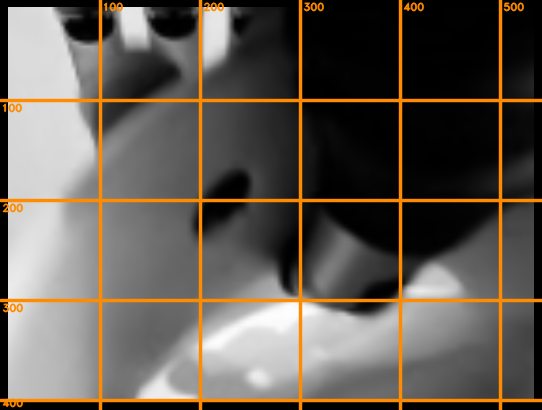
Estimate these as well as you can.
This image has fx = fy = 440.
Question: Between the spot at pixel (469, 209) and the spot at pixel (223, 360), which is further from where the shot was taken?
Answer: My answer is the spot at pixel (223, 360).

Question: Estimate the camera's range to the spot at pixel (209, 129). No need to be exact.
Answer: I'd estimate 70 millimetres.

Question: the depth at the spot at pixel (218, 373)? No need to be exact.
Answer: It's roughly 126 millimetres from the lens.

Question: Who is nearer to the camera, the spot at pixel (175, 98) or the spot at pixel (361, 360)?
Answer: The spot at pixel (175, 98).

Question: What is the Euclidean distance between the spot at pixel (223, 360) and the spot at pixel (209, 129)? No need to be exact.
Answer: It comes to 83 millimetres.

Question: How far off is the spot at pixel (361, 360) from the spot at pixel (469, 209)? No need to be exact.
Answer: Straight line: 85 millimetres.

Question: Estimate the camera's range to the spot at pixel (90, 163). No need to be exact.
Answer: It's 65 millimetres away.

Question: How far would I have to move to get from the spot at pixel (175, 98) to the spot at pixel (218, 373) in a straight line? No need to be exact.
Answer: About 88 millimetres.

